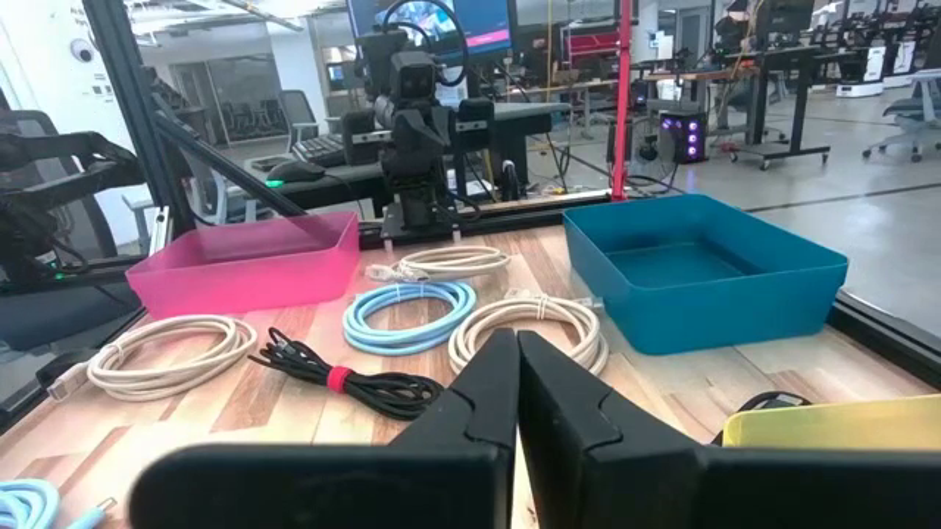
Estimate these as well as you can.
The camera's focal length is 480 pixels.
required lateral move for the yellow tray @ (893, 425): Right
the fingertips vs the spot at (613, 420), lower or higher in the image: Higher
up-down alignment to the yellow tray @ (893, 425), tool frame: Down: 4.2 inches
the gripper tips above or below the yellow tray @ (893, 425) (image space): Above
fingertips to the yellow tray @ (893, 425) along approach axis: 4.1 inches
